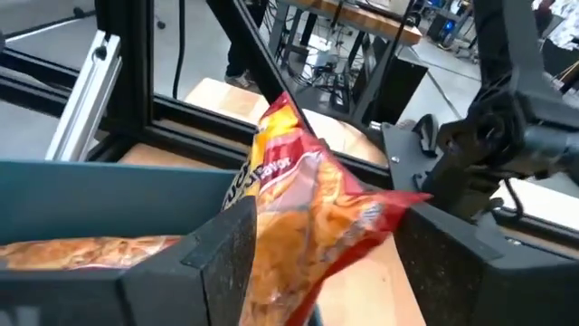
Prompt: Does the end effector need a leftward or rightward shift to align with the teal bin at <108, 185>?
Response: Left.

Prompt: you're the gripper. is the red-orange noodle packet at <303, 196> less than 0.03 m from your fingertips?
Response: Yes.

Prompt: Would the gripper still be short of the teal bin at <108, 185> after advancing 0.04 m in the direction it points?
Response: Yes.

